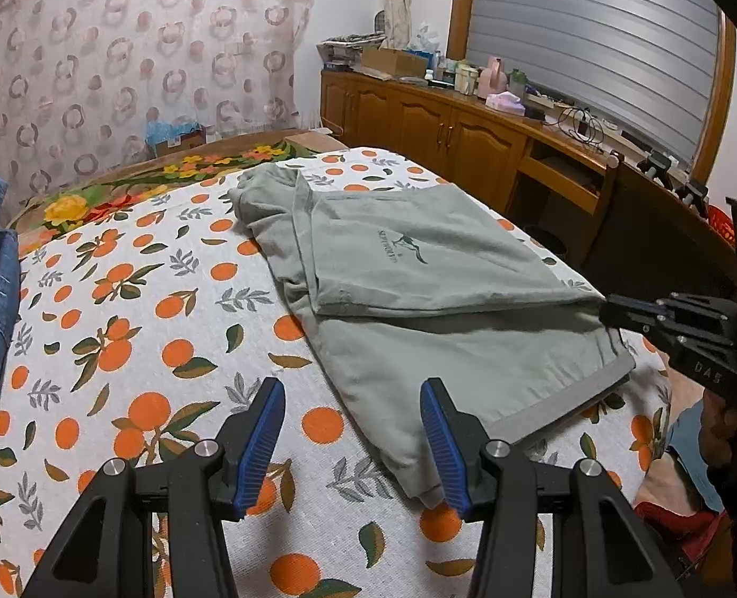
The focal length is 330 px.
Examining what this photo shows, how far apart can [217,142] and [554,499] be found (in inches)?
60.69

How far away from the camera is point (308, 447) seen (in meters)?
0.140

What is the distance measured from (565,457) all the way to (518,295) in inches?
4.20

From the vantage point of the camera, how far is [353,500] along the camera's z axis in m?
0.125

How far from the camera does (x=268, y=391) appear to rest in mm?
102

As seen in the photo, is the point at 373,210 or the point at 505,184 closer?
the point at 373,210

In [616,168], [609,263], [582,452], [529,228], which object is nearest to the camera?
[582,452]

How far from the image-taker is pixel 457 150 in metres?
1.289

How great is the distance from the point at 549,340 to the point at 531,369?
0.103ft

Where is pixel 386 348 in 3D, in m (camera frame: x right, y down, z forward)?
(0.010, 0.026, 0.173)

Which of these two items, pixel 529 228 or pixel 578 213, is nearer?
pixel 578 213

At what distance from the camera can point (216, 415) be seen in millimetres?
144

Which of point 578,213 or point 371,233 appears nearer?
point 371,233

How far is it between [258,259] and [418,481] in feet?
0.623

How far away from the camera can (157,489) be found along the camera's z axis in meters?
0.057

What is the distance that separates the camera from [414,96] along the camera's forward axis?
1329 millimetres

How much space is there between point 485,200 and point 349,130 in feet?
3.305

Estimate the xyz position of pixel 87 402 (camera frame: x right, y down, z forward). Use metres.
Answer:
(-0.160, 0.058, 0.130)

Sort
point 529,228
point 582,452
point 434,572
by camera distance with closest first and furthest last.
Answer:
point 434,572
point 582,452
point 529,228

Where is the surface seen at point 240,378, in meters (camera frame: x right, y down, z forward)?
(-0.068, 0.042, 0.162)

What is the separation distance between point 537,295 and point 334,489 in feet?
0.557

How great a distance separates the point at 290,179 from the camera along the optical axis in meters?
0.270

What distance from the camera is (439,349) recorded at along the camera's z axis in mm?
180
